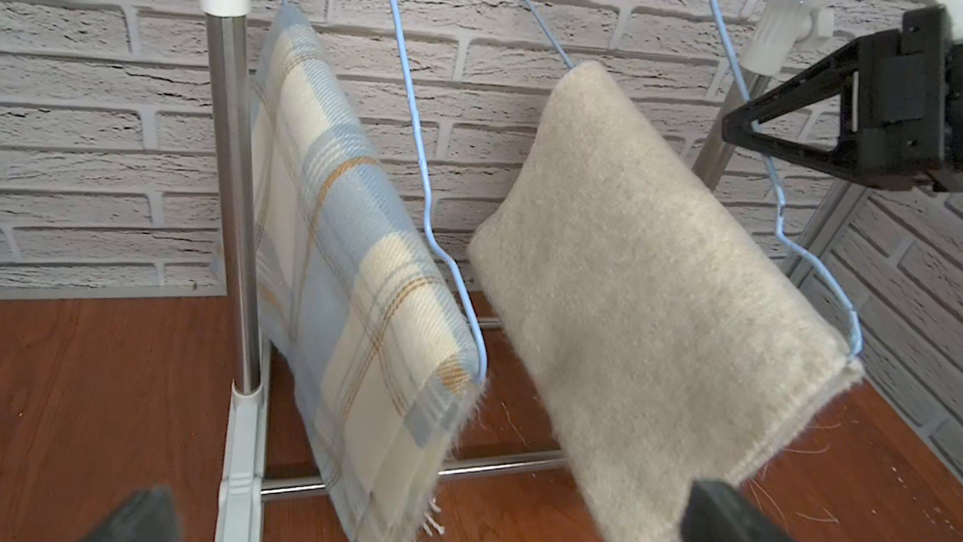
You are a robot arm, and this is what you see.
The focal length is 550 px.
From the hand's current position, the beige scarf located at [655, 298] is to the right.
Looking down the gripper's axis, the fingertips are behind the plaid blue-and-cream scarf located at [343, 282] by 216 millimetres.
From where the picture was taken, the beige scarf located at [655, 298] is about 353 millimetres away.
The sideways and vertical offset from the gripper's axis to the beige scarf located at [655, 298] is 143 millimetres to the right and 128 millimetres down.
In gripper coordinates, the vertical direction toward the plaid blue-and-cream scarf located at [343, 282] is down.
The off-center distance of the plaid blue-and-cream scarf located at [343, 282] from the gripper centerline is 56 millimetres to the left.
